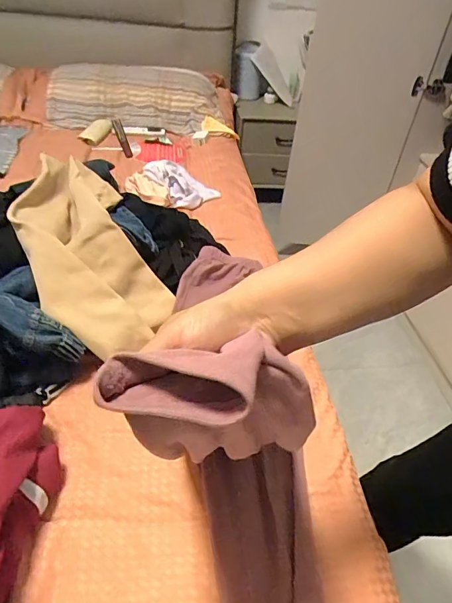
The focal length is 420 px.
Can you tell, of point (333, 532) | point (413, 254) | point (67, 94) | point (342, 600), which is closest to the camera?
point (413, 254)

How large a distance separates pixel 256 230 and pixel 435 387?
785mm

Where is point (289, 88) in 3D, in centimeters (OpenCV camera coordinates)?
(33.6, -111.9, 221.1)

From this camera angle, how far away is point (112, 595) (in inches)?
19.23

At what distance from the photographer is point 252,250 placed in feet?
3.354

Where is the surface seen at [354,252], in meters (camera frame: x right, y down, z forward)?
(0.101, -0.038, 0.328)

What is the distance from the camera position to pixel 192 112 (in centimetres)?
170.7

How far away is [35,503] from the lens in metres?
0.525

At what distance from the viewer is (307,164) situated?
1.486m

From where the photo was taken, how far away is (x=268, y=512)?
551 mm

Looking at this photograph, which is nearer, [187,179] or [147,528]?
[147,528]

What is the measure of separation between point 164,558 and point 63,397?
29.9cm

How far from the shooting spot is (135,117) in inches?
67.86

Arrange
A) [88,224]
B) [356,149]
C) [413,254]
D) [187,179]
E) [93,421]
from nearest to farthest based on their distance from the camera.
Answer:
[413,254] < [93,421] < [88,224] < [187,179] < [356,149]

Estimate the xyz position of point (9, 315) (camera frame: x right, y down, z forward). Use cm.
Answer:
(-32.4, 2.1, 63.1)

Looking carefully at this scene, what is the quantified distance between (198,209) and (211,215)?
4.6 centimetres

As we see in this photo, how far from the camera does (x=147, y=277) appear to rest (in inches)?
31.56

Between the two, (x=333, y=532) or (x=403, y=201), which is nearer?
(x=403, y=201)

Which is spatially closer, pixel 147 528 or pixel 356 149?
pixel 147 528

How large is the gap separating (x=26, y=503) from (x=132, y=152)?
134.3 cm

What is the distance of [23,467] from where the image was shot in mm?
509

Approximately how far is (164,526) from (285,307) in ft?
1.331

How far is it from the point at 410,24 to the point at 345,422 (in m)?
1.223
